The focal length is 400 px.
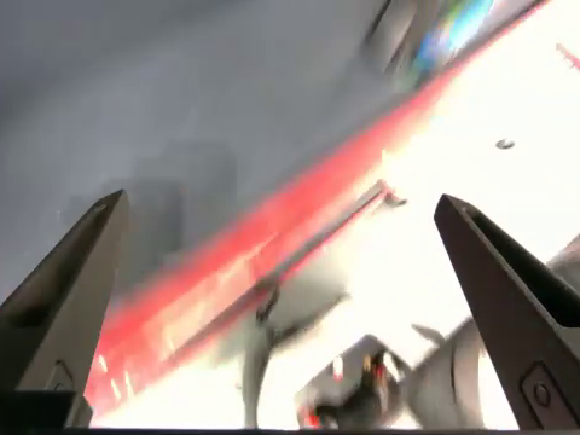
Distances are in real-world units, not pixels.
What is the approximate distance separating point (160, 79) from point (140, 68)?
0.63 inches

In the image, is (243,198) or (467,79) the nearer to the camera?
(243,198)

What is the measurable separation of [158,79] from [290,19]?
4.52 inches

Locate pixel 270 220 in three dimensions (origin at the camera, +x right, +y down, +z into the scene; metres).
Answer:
(-0.014, 0.002, 0.265)

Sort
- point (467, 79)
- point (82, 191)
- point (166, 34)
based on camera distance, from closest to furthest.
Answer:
point (82, 191), point (166, 34), point (467, 79)

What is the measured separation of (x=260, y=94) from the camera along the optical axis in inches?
11.17

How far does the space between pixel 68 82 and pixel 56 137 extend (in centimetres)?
4.2

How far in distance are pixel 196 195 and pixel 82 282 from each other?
0.528ft

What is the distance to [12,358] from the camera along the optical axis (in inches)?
2.67

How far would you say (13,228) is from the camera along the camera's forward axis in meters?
0.22

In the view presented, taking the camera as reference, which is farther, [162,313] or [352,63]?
[352,63]

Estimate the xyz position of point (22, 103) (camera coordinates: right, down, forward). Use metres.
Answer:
(-0.174, -0.074, 0.244)

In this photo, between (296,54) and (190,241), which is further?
(296,54)

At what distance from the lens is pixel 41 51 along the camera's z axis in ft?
0.85

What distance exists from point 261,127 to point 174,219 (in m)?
0.09

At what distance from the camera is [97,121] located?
0.25m

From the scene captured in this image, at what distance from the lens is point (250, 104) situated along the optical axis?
28.0cm

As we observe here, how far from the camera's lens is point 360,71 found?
307 mm

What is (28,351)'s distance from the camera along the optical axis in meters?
0.07

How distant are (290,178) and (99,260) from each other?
17.6 centimetres

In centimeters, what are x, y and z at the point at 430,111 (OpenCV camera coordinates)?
(11.6, -8.7, 34.1)

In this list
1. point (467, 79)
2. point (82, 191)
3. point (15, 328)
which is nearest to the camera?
point (15, 328)

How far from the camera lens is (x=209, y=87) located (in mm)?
277
